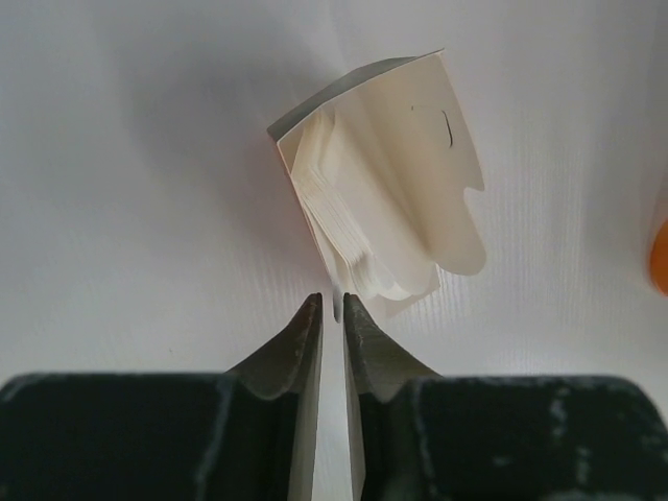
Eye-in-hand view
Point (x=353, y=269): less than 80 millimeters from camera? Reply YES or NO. NO.
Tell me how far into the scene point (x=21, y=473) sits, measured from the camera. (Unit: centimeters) About 3.0 centimeters.
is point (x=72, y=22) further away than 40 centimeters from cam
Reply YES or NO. NO.
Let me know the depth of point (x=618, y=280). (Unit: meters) About 0.327 meters.
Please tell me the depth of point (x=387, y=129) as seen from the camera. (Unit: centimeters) About 22.5 centimeters.
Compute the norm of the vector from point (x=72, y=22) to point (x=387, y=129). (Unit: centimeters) About 16.3 centimeters.
